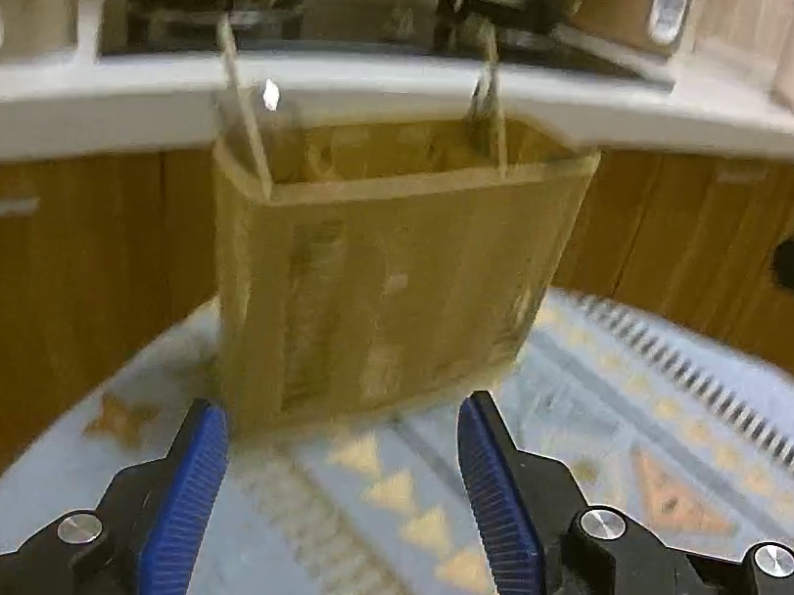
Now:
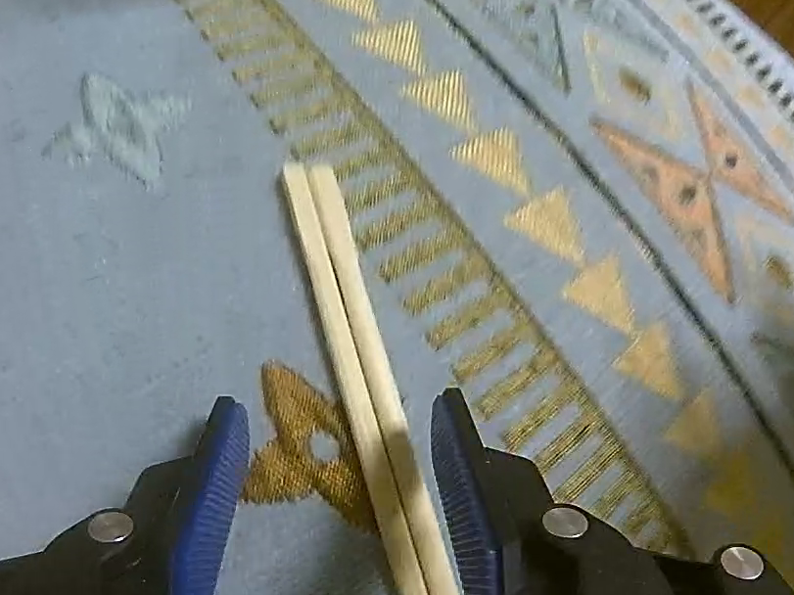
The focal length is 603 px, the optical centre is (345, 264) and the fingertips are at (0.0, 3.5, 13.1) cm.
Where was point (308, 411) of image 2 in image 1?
out of view
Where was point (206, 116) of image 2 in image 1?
[266, 568]
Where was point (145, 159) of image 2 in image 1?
out of view
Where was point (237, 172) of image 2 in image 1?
out of view
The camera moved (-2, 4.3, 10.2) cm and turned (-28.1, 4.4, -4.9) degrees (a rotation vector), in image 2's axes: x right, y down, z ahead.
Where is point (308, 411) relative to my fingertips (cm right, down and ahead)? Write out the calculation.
Match in image 1: out of view, so can't triangulate
Depth ≈ 12.9 cm
Right of the camera = (x - centre x) * depth / focal length = (308 - 345) * 12.9 / 603 = -0.8 cm
Down from the camera = (y - centre y) * depth / focal length = (411 - 264) * 12.9 / 603 = 3.1 cm
Offset = (right, down, depth) - fingertips = (-0.8, 3.1, 12.9) - (0.0, 3.5, 13.1) = (-0.8, -0.4, -0.2) cm
Is that point where the fingertips would close? yes
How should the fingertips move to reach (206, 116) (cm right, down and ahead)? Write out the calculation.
Match in image 1: (266, 568)
Lens distortion: too large to triangulate
Depth ≈ 16.0 cm
Right of the camera ≈ -3.9 cm
Down from the camera ≈ -4.1 cm
Offset = (right, down, depth) - fingertips = (-3.9, -4.1, 16.0) - (0.0, 3.5, 13.1) = (-3.9, -7.6, 2.9) cm
Is that point where the fingertips would close? no
